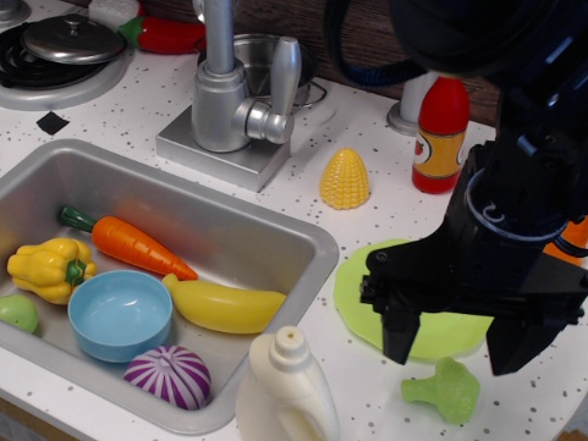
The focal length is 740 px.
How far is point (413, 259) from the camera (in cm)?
32.6
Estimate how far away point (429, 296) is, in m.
0.34
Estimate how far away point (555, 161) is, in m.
0.25
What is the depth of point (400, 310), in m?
0.33
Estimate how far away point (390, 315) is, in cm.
33.4
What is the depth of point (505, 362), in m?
0.36
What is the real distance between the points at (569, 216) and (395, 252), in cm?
7.8
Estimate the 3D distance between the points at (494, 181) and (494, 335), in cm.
11.9
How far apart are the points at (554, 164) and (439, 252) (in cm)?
8.4
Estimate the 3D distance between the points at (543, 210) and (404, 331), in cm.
9.3
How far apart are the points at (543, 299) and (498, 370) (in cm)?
5.2
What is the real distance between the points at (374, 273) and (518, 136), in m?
0.09
